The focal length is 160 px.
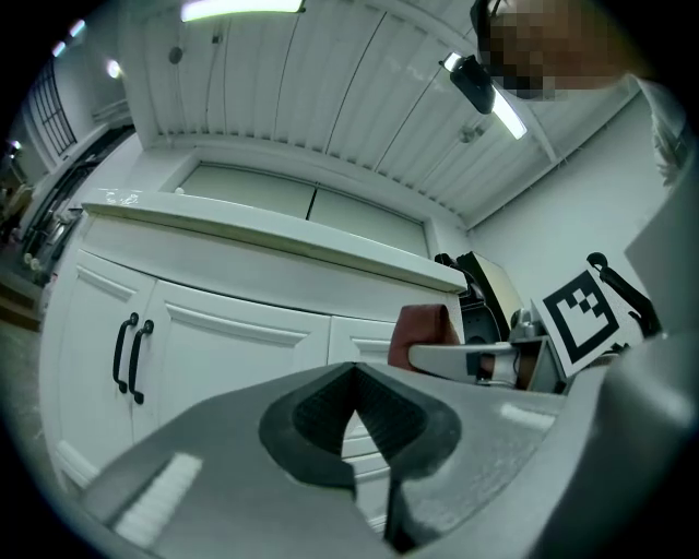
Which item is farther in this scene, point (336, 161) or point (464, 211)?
point (464, 211)

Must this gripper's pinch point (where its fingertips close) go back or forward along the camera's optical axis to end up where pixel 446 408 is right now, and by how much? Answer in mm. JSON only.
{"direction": "back", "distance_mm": 60}

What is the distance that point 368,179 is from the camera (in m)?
2.058

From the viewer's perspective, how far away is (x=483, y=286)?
150.8 cm

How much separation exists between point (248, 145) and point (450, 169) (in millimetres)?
2733

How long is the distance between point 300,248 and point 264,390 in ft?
0.747

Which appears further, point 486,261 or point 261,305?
point 486,261

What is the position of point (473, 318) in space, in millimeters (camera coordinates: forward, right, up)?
(1025, 915, -290)

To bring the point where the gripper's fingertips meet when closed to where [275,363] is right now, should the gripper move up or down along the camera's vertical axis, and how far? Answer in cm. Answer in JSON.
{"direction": "down", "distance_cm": 6.6}

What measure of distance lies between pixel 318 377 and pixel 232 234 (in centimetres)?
26.1

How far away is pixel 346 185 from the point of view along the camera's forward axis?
206.5cm

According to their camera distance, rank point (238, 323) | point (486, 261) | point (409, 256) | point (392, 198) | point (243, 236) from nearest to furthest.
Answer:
point (238, 323) < point (243, 236) < point (409, 256) < point (486, 261) < point (392, 198)

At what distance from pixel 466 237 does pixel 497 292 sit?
155.1 centimetres

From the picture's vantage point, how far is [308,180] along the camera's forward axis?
6.582 feet

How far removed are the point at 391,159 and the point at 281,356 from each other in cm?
247.8

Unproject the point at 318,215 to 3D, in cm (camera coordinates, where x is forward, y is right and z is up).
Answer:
(184.5, -36.3, 74.9)

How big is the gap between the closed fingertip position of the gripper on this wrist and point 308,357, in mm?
144

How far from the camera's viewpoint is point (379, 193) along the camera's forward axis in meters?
2.144

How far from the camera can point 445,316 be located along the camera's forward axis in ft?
0.510

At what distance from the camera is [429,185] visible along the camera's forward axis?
2131 mm

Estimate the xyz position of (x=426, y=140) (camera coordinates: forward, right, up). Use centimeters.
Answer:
(153.5, 94.0, 169.2)

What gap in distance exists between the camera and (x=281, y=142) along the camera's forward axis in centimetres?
173.6

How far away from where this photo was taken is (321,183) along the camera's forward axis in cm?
205.5

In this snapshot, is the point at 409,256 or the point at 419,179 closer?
the point at 409,256

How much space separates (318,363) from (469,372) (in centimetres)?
19.1

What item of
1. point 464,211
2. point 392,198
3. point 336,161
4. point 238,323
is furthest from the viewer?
point 464,211

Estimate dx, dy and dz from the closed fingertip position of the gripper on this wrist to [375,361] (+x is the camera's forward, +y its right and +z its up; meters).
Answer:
(0.145, 0.035, -0.085)
